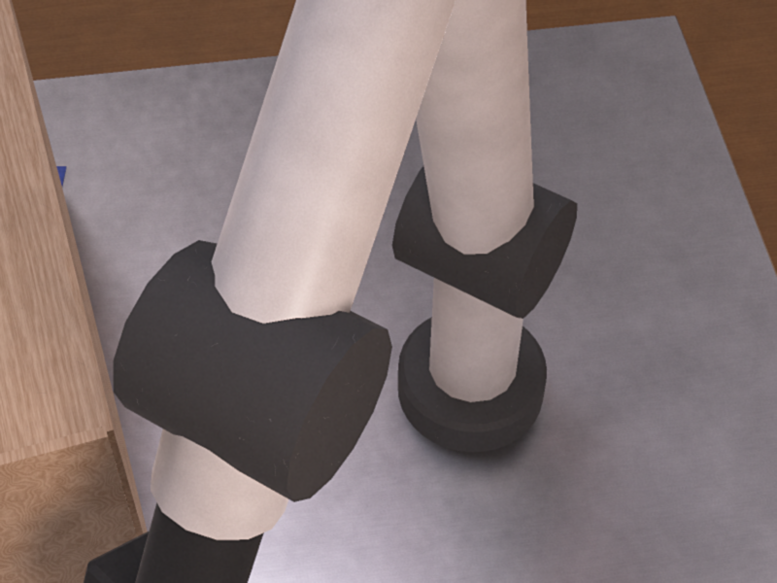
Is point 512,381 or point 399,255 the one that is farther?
point 512,381

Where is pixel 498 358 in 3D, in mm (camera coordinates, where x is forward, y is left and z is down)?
(957, -73, 44)

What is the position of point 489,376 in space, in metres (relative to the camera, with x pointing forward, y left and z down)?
(0.971, -0.068, 0.057)

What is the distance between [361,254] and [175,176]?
60.6 centimetres

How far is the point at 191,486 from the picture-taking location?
0.604 m

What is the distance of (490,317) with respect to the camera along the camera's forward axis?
0.915 metres

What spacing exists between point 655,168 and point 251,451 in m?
0.679

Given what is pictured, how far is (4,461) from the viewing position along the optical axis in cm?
69.4

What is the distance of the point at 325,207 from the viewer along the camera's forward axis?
565mm

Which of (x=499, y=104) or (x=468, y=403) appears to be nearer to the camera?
(x=499, y=104)

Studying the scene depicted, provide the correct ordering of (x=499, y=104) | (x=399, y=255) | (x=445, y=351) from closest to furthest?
1. (x=499, y=104)
2. (x=399, y=255)
3. (x=445, y=351)

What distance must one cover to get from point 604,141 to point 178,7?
1142 millimetres

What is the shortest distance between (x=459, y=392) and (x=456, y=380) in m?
0.013

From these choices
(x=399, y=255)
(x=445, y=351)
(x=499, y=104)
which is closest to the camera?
(x=499, y=104)

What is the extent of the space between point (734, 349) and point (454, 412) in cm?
22.8

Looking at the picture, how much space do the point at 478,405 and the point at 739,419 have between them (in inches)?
7.59

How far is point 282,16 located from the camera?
2.159 m

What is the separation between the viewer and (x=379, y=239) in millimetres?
1124

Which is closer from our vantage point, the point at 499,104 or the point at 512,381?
the point at 499,104

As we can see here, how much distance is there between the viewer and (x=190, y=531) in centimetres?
62.3

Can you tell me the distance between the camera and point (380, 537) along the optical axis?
971 millimetres

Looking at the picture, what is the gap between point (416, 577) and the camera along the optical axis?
0.953 m

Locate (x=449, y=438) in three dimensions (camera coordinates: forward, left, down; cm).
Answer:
(99.7, -4.2, 10.2)
